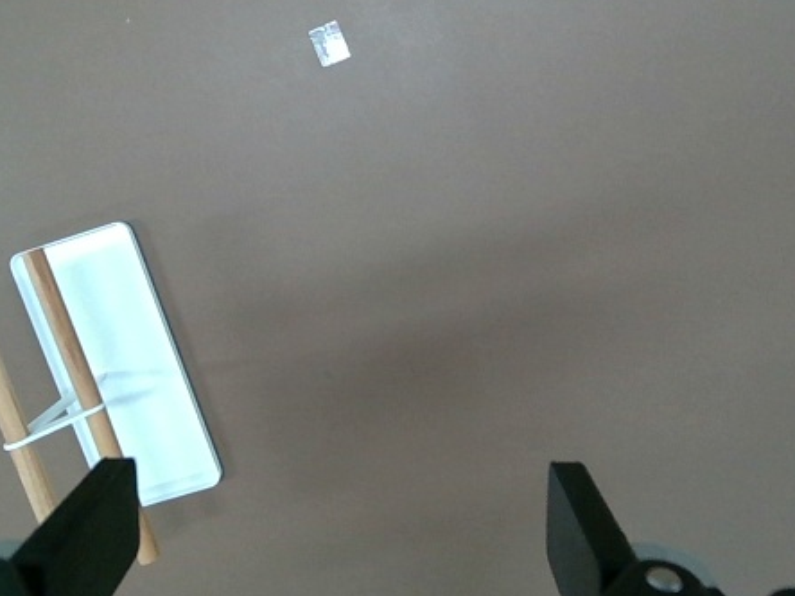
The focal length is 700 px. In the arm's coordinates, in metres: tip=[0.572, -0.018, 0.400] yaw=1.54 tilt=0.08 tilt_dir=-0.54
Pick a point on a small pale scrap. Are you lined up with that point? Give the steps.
Small pale scrap: at (331, 43)
Going straight down, the gripper lands at: (396, 211)
Gap right in the image ≈ -0.050 m
Gap up in the image ≈ 0.135 m
Image right, in the arm's axes = (cos(yaw), sin(yaw)) = (cos(1.54), sin(1.54)) = (0.031, 1.000)
Image up, in the arm's axes = (-sin(yaw), cos(yaw)) = (-1.000, 0.031)
Move = gap right × image right + gap up × image up = -0.050 × (0.031, 1.000) + 0.135 × (-1.000, 0.031) = (-0.137, -0.046) m
Target = tip + move = (0.572, -0.018) + (-0.137, -0.046) = (0.435, -0.064) m
Length of the move = √((-0.137)² + (-0.046)²) = 0.145 m
Lined up (within 0.02 m)? 0.145 ≥ 0.02, so no
